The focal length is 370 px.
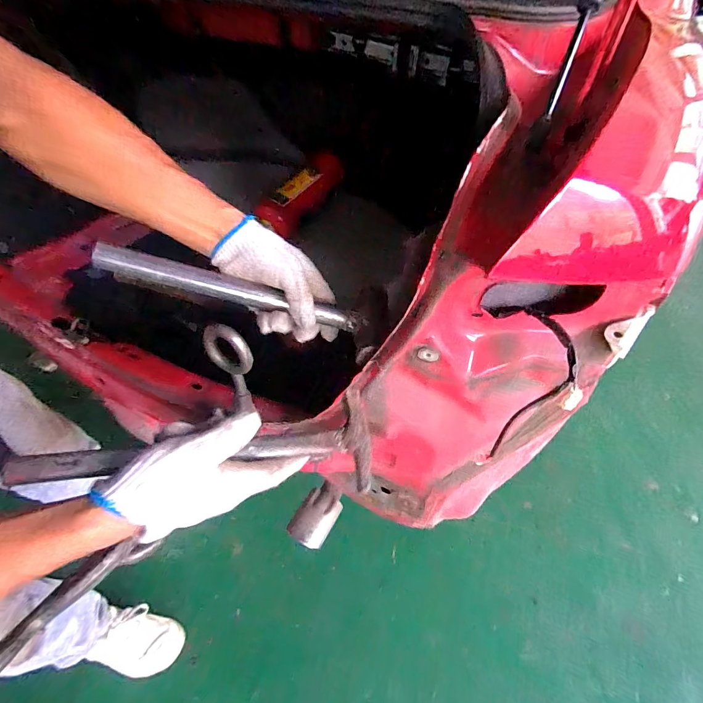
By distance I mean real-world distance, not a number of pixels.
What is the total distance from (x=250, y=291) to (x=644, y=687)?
1.176 metres

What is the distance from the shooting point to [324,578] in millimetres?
961

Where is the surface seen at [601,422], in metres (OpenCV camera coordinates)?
(0.816, 0.233, 1.209)

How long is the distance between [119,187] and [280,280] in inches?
6.84

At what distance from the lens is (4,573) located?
24.2 centimetres

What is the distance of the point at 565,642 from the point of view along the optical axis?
0.848 metres

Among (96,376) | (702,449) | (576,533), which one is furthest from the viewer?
(702,449)

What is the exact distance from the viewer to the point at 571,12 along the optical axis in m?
0.446

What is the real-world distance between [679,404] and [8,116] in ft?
5.672

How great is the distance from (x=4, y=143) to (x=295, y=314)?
301mm

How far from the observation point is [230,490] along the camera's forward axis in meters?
0.311

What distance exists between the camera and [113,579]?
0.864 m

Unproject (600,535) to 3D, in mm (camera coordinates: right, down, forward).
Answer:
(691, 510, 1026)

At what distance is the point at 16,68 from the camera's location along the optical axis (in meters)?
0.302

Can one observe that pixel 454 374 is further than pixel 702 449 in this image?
No

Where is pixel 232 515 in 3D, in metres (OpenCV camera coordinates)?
(-0.354, 0.488, 1.099)

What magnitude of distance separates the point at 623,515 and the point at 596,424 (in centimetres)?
27.3

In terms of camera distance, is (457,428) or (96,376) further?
(96,376)

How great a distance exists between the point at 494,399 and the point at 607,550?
903 mm

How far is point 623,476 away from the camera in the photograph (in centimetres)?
113.2

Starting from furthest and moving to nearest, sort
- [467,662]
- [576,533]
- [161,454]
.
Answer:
[576,533], [467,662], [161,454]

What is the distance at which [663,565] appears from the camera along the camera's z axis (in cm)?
98.6

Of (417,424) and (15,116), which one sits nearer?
(15,116)
